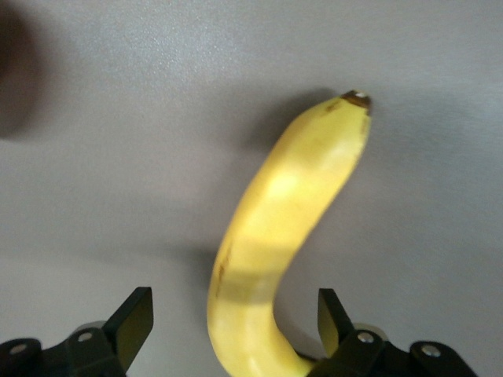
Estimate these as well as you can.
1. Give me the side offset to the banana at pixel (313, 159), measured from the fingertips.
Best guess: 0.036 metres right.
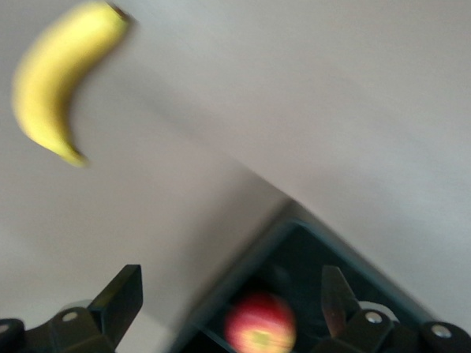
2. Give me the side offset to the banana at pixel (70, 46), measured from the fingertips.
Best guess: 0.184 metres left.
